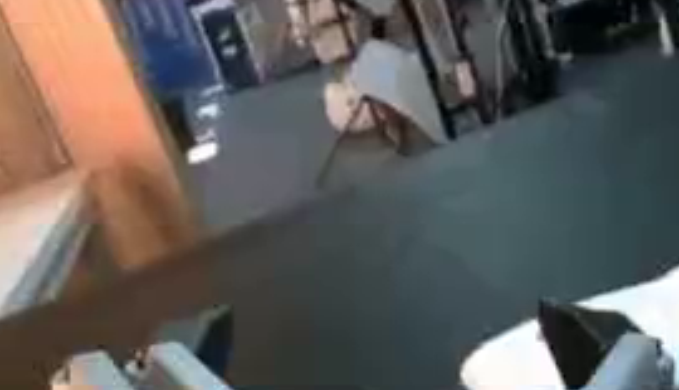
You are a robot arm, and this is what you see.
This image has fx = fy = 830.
Question: How much further away from here is pixel (121, 192) than pixel (584, 159)? Report lengths in mm. Reply in plain English.
Answer: Pixel (121, 192) sits 654 mm further back.

Question: Okay, pixel (567, 81) versus pixel (28, 159): which one's closer to the camera? Reply in plain English.
Answer: The closer one is pixel (28, 159).

Question: Is pixel (41, 215) out past 600 mm from the camera?
Answer: Yes.

Question: Okay, how far behind pixel (16, 250) does pixel (436, 119) sit? Report lengths in mm. Reply in plain English.
Answer: by 2558 mm

Question: Please determine how far apart pixel (121, 192) and pixel (567, 81) are. Report lengths in mm. Reply in plain English.
Answer: I'd say 2972 mm.

